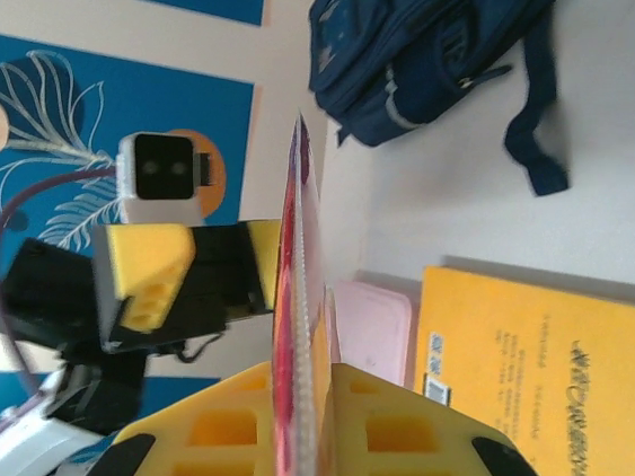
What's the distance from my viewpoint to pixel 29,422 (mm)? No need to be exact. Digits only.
352
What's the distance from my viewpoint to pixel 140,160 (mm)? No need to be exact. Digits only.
265
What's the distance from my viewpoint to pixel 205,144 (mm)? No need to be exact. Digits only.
777
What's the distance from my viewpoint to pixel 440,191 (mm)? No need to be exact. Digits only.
408
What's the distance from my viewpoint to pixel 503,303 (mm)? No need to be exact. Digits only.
291
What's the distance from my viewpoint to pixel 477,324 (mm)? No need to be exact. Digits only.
313
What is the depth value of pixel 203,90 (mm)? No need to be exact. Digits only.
776
